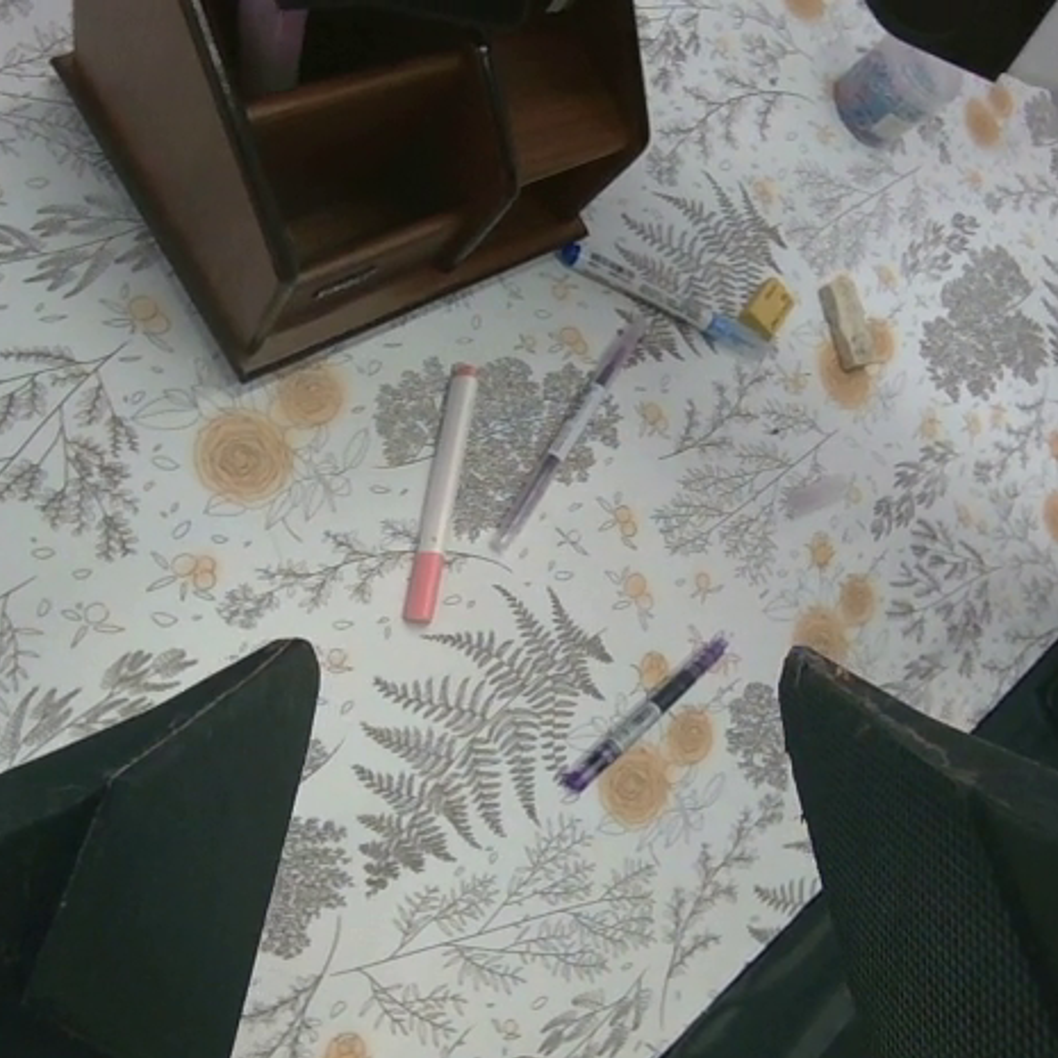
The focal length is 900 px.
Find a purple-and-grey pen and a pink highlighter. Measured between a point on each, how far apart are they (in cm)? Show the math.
Purple-and-grey pen: at (635, 726), depth ≈ 43.3 cm
Pink highlighter: at (426, 574), depth ≈ 39.5 cm
Offset in the image plane ≈ 12.2 cm
Depth offset = 43.3 − 39.5 = 3.8 cm
Distance = √(offset in the image plane² + depth offset²) = √(12.2² + 3.8²) = 12.8 cm
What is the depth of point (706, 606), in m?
0.475
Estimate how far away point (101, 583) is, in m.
0.342
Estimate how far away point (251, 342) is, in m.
0.357
